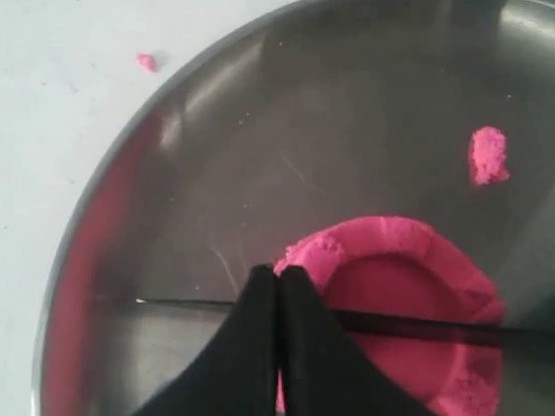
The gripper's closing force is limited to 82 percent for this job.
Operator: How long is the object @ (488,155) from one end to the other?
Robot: 2.2 cm
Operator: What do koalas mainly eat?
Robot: Koalas mainly eat eucalyptus leaves.
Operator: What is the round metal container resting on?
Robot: A pale, whitish surface.
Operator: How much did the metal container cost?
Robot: The photo can't show its price.
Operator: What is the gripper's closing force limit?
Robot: 82 percent.
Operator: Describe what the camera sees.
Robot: A round, grey metal container sits on a pale surface, with a bright pink, soft-looking mass inside it. A smaller pink piece lies apart in the container, and a tiny pink crumb is on the surface outside. A dark gripper or tool reaches in from the bottom, with a thin dark bar running across the view.
